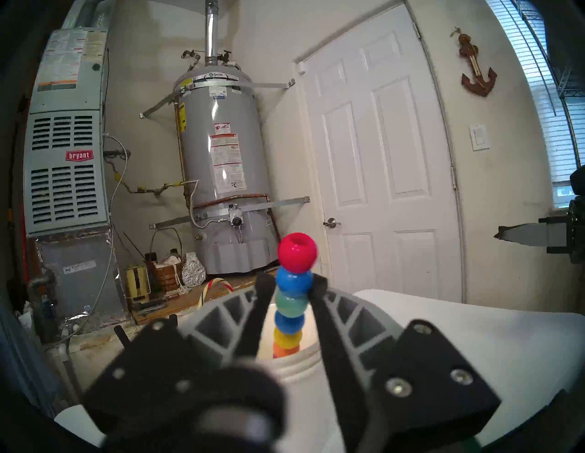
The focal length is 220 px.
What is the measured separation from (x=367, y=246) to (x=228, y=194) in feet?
3.05

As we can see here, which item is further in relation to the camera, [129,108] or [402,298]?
[129,108]

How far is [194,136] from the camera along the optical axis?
4.603 ft

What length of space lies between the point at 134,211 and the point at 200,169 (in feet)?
2.04

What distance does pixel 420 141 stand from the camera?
1042 millimetres

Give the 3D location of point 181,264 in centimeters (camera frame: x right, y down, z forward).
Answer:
(-67.8, 24.3, 132.7)

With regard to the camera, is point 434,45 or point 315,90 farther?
point 315,90

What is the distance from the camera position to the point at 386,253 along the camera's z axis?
49.61 inches

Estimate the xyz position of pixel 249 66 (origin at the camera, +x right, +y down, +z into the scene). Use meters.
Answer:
(-0.369, -1.409, 1.823)

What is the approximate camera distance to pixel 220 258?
138.8 cm

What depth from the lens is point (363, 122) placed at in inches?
48.87

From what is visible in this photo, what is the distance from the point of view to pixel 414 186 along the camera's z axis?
1.10m

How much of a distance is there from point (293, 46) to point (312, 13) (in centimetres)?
26.9

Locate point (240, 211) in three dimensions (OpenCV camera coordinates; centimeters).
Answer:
(-31.0, -8.5, 136.0)

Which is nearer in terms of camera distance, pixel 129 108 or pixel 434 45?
pixel 434 45

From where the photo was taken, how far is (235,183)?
56.43 inches

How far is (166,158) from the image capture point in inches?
66.53

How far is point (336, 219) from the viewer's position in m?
1.47

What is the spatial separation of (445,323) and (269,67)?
199.5 cm

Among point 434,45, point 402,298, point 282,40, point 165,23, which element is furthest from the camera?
point 165,23

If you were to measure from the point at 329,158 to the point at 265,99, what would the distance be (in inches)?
31.05

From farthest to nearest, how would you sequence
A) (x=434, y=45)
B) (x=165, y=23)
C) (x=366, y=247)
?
(x=165, y=23) > (x=366, y=247) > (x=434, y=45)

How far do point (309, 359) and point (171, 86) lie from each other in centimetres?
230.7
